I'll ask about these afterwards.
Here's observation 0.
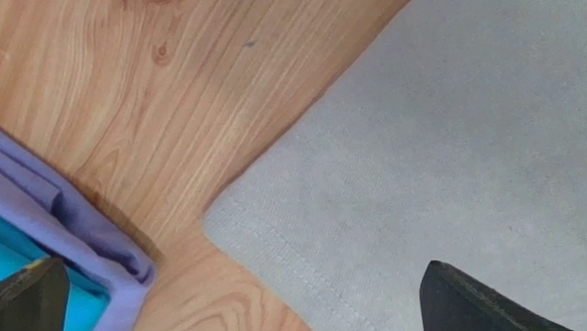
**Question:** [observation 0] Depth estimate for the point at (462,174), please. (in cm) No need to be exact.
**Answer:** 20 cm

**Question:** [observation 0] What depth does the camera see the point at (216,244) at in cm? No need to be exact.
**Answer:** 25 cm

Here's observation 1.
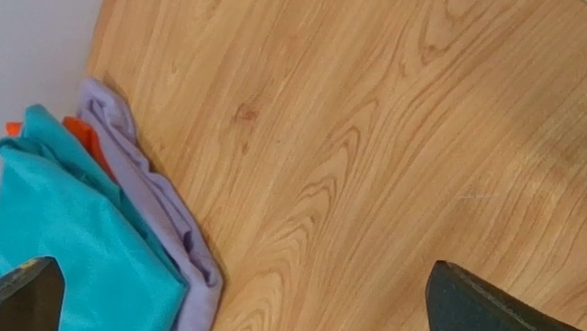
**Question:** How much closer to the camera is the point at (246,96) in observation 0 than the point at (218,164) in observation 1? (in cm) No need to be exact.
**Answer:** 21 cm

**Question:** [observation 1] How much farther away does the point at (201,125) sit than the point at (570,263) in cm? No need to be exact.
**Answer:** 20 cm

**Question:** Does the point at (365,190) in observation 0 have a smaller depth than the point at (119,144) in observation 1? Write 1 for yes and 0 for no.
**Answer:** 1

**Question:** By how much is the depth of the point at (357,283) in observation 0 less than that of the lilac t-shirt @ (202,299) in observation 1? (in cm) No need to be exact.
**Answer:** 18 cm

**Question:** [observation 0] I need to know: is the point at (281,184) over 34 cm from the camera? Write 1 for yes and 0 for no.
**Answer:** 0

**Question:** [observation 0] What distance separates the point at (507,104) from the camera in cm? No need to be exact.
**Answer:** 18 cm

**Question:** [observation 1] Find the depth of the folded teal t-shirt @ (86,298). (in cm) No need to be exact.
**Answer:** 46 cm

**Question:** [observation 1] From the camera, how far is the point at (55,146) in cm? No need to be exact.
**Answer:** 48 cm

